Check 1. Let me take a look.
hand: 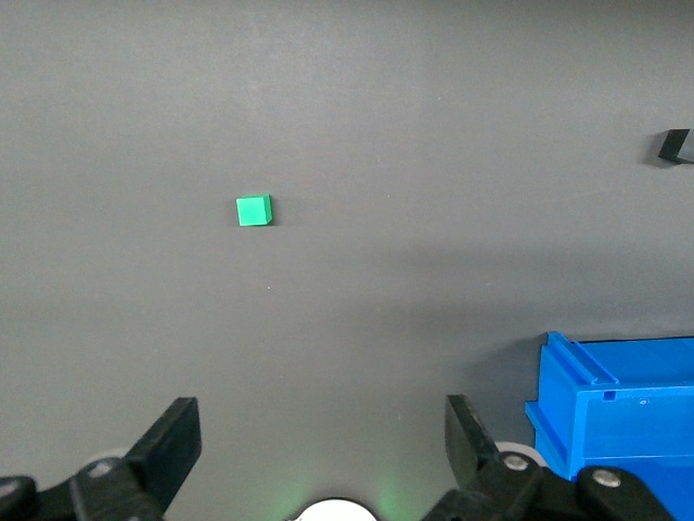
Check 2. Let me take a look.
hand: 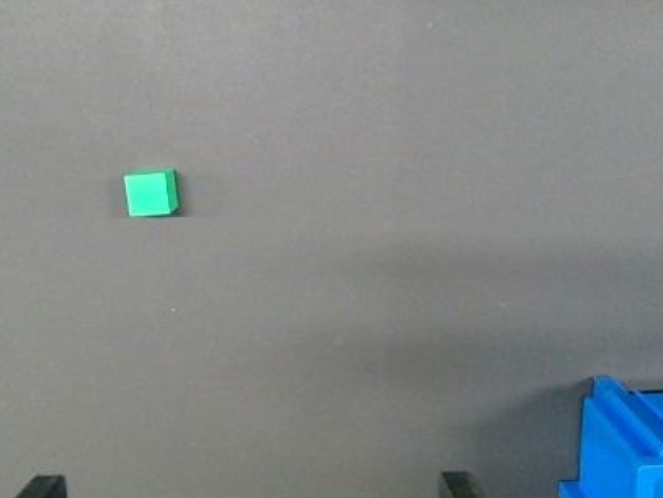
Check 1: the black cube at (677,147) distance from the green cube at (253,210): 20.9 in
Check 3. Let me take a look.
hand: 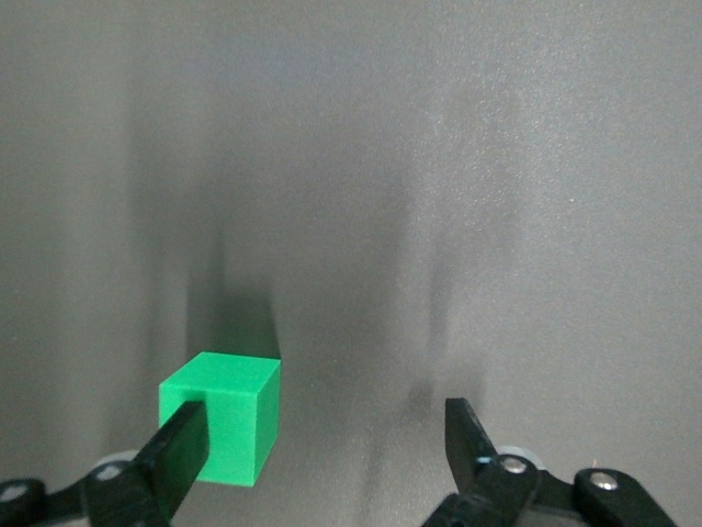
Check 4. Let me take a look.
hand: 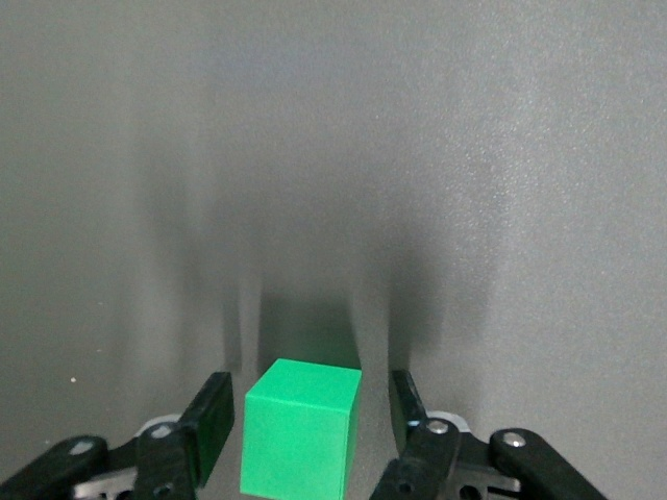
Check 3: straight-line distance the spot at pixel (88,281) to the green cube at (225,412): 3.5 in
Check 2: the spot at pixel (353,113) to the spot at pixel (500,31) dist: 5.4 in
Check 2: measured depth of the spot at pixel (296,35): 21.2 in
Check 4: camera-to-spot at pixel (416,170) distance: 5.8 in
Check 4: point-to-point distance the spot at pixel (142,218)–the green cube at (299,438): 4.3 in
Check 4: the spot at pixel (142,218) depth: 6.6 in
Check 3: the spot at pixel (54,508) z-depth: 4.0 in
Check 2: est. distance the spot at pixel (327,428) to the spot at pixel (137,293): 9.0 in
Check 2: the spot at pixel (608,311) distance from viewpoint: 23.7 in
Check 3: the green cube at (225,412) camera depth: 5.7 in
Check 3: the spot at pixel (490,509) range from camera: 3.3 in
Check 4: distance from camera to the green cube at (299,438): 5.0 in
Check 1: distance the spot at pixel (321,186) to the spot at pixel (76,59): 13.7 in
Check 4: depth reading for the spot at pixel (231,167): 6.3 in
